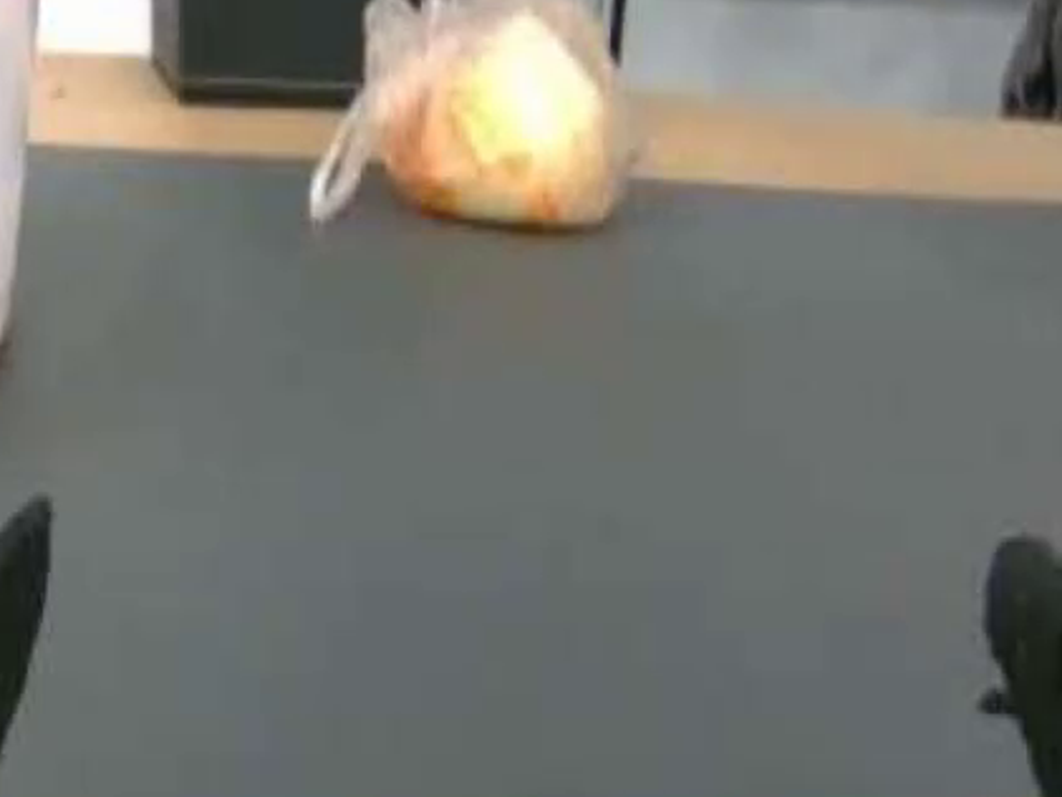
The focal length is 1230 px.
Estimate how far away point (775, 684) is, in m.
0.237
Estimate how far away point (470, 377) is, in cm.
34.6
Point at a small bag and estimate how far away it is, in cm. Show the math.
Pixel: (493, 102)
Opposite edges: (361, 94), (618, 99)
Span in the image = √((618 − 361)² + (99 − 94)²) = 257 px
Actual span ≈ 9.7 cm
Depth = focal length × actual span ÷ span in the image = 1230 × 9.7 ÷ 257 = 46.4 cm
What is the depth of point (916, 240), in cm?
51.8
